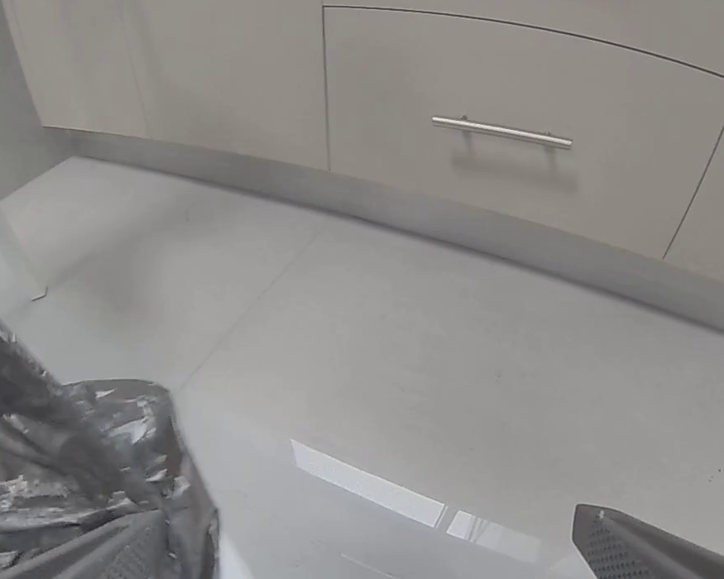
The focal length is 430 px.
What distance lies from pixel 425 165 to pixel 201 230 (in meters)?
0.392

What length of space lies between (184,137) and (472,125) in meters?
0.487

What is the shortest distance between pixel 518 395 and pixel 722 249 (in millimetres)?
297

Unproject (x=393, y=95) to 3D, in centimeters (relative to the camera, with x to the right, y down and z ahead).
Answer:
(3.8, -23.1, 48.5)

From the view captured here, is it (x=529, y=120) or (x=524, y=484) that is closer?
(x=524, y=484)

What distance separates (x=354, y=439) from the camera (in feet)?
1.376

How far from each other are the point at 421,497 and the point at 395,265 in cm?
33.8

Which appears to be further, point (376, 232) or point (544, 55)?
point (376, 232)

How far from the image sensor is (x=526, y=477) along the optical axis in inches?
15.04

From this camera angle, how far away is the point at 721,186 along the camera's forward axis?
36.8 cm

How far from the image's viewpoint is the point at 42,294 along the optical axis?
1.885ft

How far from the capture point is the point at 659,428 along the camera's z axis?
412 millimetres

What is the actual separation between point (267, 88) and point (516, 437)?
1.754 ft

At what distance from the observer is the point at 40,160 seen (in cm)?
87.9

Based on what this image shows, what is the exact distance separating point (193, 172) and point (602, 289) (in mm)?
767

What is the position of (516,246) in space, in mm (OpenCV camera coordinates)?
(226, -64, 604)

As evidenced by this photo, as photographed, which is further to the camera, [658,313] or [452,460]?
[658,313]

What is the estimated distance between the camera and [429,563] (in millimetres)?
327

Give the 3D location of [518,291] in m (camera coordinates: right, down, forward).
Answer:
(0.219, 0.002, 0.581)

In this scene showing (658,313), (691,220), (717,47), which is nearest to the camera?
(717,47)

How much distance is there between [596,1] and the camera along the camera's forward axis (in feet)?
1.072

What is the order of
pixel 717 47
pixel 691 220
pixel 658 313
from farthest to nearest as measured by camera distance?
pixel 658 313, pixel 691 220, pixel 717 47

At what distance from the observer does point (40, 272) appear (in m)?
0.621
